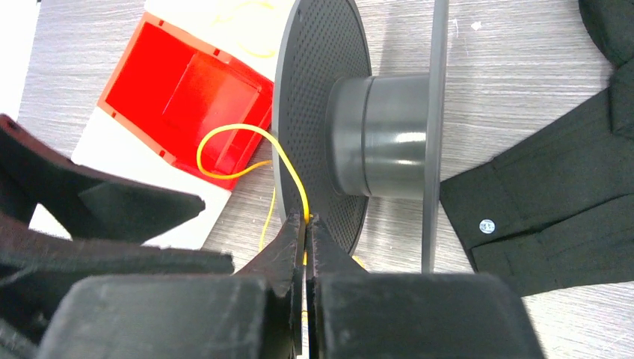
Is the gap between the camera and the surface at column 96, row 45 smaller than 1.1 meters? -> Yes.
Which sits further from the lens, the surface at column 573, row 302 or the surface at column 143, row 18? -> surface at column 143, row 18
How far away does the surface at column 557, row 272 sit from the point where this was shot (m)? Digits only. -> 0.249
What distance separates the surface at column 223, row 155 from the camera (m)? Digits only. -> 0.332
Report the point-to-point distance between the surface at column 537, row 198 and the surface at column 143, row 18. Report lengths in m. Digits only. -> 0.424
